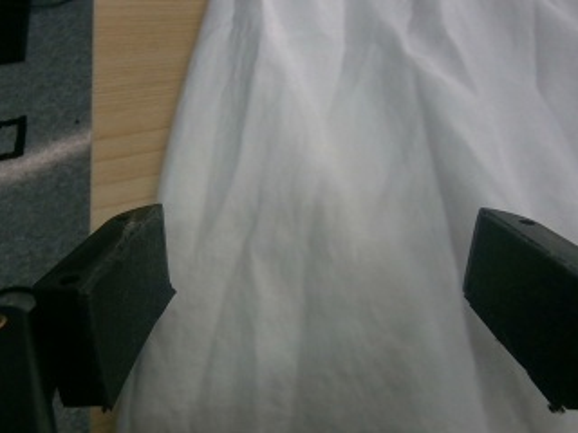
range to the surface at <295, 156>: 15.3 cm
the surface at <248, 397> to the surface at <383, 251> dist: 6.4 cm
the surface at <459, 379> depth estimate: 11.9 cm
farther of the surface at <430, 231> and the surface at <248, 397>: The surface at <430, 231>
